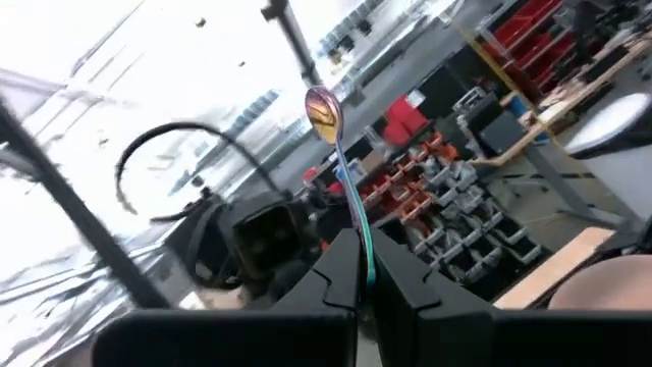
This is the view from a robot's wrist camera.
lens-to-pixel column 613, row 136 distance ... 159 cm.
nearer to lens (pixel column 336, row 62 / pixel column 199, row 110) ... Pixel column 199, row 110.
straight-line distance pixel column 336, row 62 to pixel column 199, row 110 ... 201 cm.
